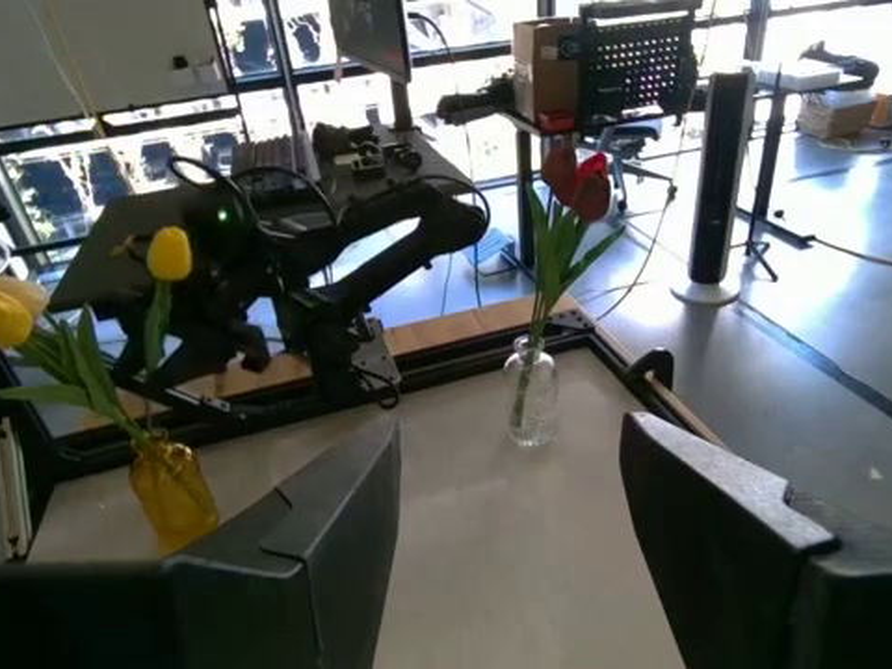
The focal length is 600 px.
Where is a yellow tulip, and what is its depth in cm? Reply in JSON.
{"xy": [168, 259], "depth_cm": 55.0}
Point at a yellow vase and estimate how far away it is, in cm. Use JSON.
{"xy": [168, 482], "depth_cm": 59.0}
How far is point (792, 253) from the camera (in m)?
2.947
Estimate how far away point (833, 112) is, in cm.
417.2
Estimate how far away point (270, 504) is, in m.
0.069
